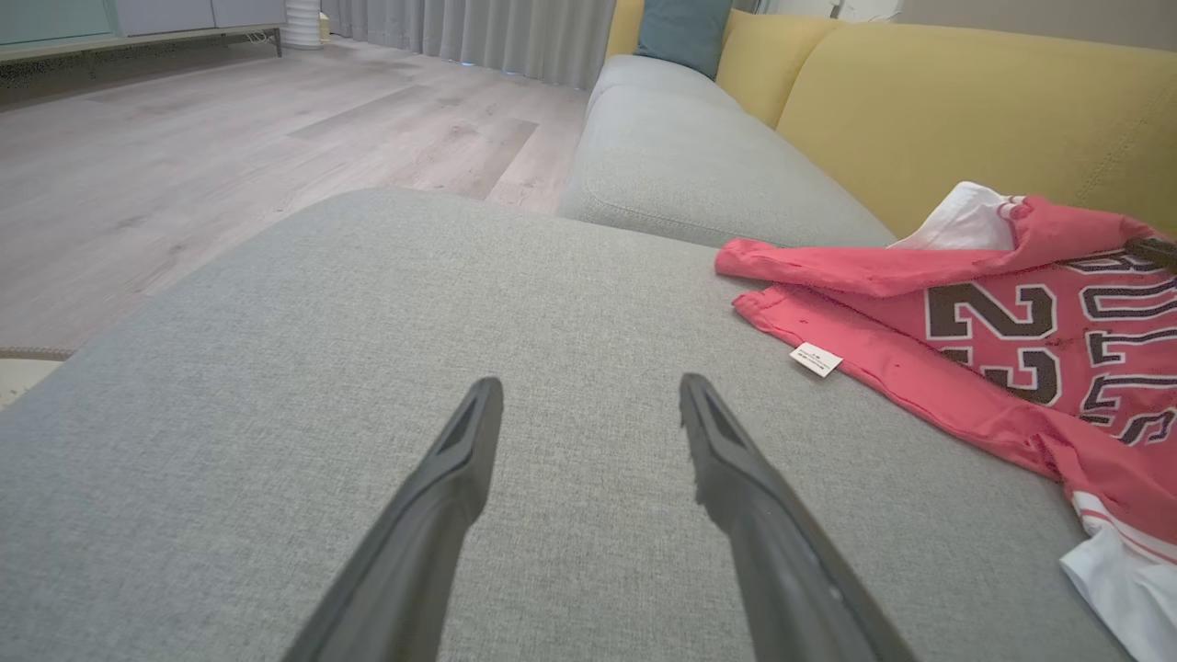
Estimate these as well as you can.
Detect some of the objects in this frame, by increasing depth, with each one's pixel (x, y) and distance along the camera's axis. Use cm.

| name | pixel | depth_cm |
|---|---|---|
| gray yellow sofa | [190, 484] | 17.5 |
| red basketball jersey | [1054, 355] | 28.1 |
| gray yellow sofa | [807, 131] | 123.0 |
| teal cushion | [689, 33] | 230.3 |
| gray curtain | [564, 42] | 317.6 |

